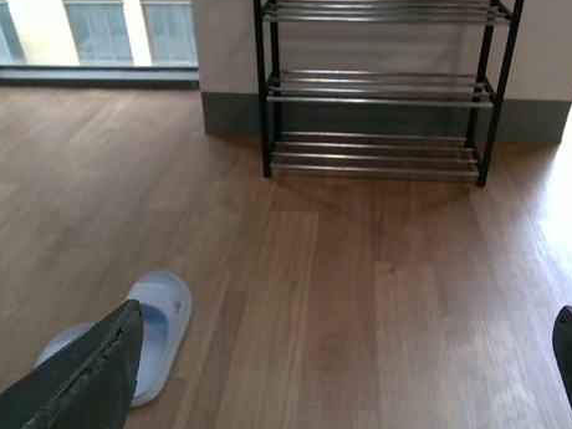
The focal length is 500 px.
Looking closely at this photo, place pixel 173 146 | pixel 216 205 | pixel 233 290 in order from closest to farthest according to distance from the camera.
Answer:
1. pixel 233 290
2. pixel 216 205
3. pixel 173 146

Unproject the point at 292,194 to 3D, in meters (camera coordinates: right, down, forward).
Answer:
(0.016, -0.043, 1.070)

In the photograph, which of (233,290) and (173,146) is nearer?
(233,290)

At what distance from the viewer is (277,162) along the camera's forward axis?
118.9cm

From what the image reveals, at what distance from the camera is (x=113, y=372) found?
3.40 inches

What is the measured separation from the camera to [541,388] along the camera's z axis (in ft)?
2.139

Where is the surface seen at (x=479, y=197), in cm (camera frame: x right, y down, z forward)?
(41.5, -3.7, 104.3)

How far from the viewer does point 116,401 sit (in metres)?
0.088

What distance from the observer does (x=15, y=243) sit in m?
0.961

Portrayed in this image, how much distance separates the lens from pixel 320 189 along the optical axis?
108.7 cm

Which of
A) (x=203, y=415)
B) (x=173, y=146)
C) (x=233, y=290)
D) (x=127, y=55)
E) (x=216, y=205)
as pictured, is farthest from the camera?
(x=127, y=55)

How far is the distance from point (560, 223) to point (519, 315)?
297 millimetres

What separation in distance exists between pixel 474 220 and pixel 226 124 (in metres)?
0.686

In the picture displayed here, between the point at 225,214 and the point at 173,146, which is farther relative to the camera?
the point at 173,146

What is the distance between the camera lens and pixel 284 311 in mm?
787

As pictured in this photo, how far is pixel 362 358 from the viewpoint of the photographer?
2.322 feet

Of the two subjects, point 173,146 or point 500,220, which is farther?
point 173,146

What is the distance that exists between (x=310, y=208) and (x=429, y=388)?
46.2cm

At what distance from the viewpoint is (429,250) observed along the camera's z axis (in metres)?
0.895

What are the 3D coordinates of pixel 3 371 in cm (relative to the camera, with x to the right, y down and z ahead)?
(-40.0, 22.2, 71.8)

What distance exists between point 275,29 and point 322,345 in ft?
2.490

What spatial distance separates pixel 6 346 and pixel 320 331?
1.539ft

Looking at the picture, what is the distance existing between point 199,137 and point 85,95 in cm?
54.2
